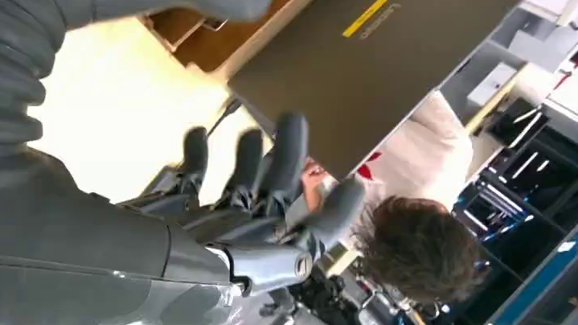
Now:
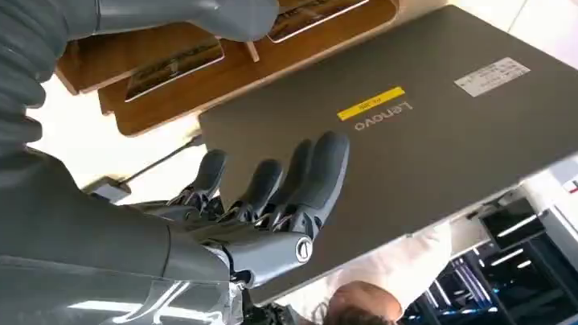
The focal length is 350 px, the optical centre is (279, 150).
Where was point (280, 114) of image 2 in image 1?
[296, 53]
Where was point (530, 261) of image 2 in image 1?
[547, 159]
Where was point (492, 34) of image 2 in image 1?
out of view
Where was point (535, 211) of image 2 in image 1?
[535, 108]
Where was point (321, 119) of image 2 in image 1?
[330, 43]
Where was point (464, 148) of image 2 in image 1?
[453, 16]
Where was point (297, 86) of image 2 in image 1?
[299, 29]
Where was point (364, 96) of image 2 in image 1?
[357, 13]
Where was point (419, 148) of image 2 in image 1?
[418, 30]
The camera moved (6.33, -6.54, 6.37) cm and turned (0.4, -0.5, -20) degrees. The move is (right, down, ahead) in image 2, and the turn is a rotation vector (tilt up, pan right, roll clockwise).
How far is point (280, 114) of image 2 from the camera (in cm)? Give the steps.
In image 1: (296, 53)
Lens distortion: small
Corrected for the turn = (296, 53) rotated by (-0.4, 0.5, 20) degrees = (331, 68)
Shift in x = 331 - 280 = 51 px
Pixels from centre = 331 - 279 = 52 px
Depth = (focal length · move right - pixels from centre · move ahead) / shift = (350 · 6.33 - 52 · 6.37) / 51 = (2215.5 - 331.24) / 51 = 1884.26 / 51 = 36.9 cm
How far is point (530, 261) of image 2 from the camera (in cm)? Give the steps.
In image 1: (547, 159)
Lens distortion: small
Corrected for the turn = (547, 159) rotated by (-0.4, 0.5, 20) degrees = (532, 254)
Shift in y = 254 - 261 = -7 px, too small to triangulate
Estimated depth ≈ 489.5 cm
